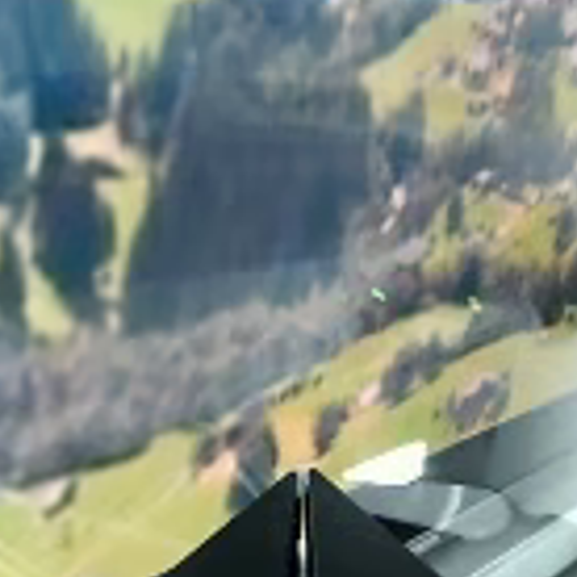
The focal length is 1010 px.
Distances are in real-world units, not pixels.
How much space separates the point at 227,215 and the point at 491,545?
0.966ft

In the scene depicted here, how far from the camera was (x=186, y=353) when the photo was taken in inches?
12.13

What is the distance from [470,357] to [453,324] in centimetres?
2.7

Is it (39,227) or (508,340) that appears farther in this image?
(508,340)

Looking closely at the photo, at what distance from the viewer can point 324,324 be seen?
14.03 inches

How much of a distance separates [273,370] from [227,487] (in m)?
0.043

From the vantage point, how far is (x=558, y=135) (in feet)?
1.465

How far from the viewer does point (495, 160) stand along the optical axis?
41.2 centimetres

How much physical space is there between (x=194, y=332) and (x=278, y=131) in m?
0.067

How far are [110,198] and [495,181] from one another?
199mm

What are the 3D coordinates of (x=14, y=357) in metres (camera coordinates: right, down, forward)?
(-0.071, 0.018, 0.261)

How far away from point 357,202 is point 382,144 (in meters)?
0.022

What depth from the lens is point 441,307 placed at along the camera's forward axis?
0.414m

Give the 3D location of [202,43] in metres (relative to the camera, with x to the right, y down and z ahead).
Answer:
(-0.023, -0.067, 0.280)

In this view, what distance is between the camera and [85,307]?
0.274 metres

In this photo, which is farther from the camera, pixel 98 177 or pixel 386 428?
pixel 386 428

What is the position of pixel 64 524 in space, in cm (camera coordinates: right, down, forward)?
(-6.5, 6.9, 28.9)

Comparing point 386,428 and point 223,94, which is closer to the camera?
point 223,94

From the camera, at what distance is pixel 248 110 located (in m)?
0.300

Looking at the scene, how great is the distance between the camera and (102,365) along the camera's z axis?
284 mm

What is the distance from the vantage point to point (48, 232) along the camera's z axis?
0.258 meters
